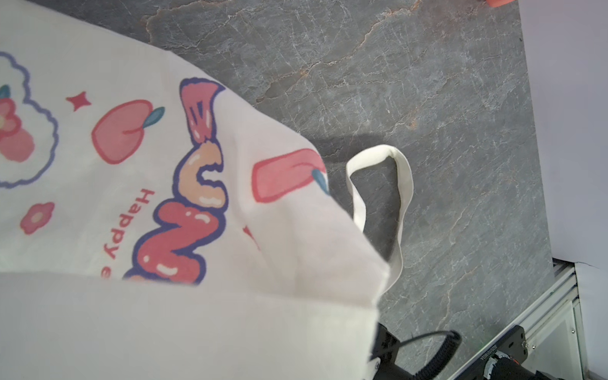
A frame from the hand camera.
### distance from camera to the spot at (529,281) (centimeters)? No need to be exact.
It's about 52 cm away.

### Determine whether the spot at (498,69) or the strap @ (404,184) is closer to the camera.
That's the strap @ (404,184).

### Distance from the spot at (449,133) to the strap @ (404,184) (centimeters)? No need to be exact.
They're about 12 cm apart.

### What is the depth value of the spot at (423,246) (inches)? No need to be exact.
Close to 16 in.

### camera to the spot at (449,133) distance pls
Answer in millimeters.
It's about 416 mm away.

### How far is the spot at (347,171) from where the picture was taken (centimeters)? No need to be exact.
Looks like 35 cm.

